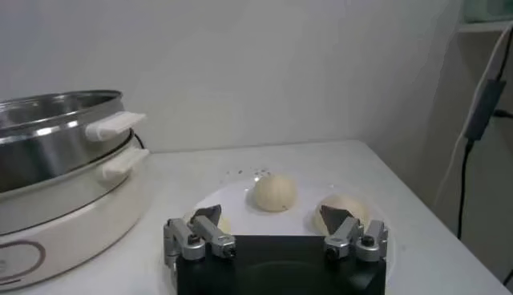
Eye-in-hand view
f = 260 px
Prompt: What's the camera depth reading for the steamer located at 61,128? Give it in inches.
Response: About 12.5 inches.

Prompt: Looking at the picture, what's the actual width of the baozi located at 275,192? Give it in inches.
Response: 3.1 inches wide.

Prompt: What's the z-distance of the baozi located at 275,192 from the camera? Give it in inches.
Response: Its depth is about 18.3 inches.

